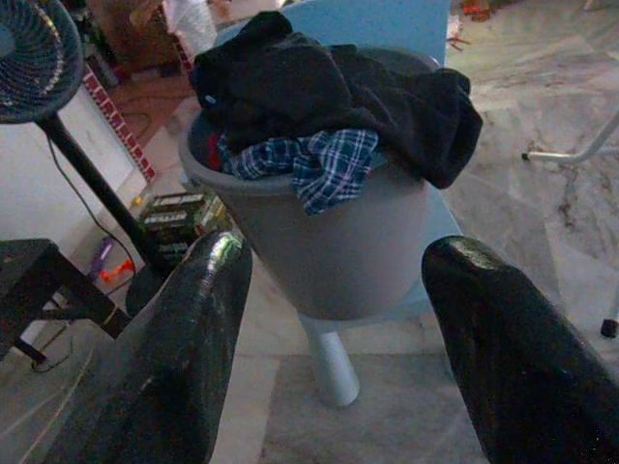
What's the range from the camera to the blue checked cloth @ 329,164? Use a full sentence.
The z-distance from the camera to the blue checked cloth @ 329,164 is 30.1 cm.
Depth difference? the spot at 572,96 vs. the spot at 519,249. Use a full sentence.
The extra depth of the spot at 572,96 over the spot at 519,249 is 36.1 cm.
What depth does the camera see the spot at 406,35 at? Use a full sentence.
Looking through the camera, the spot at 406,35 is about 59.1 cm away.
